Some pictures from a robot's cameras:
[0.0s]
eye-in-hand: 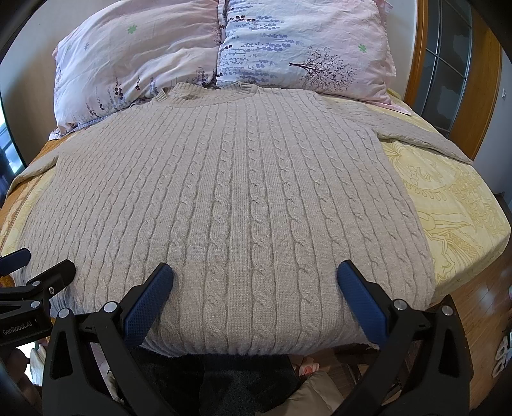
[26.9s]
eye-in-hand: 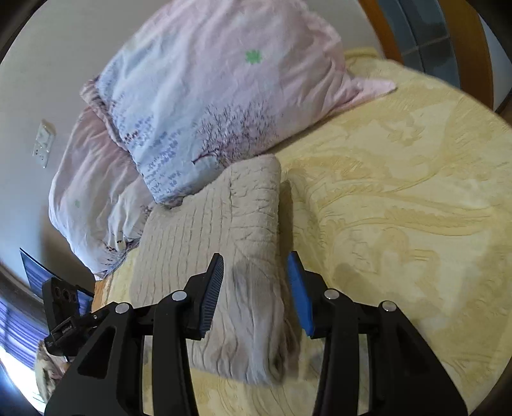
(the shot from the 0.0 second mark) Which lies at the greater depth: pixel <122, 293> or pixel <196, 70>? Pixel <196, 70> is the farther one.
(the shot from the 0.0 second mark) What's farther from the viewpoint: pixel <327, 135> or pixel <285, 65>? Pixel <285, 65> is further.
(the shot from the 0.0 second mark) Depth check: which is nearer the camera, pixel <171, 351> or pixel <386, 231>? Pixel <171, 351> sits closer.
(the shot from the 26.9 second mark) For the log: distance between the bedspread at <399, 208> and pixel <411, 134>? They're about 9.8 cm apart.
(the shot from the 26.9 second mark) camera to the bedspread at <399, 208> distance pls About 13.2 cm.
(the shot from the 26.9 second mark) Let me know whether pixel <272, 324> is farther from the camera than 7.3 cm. Yes.
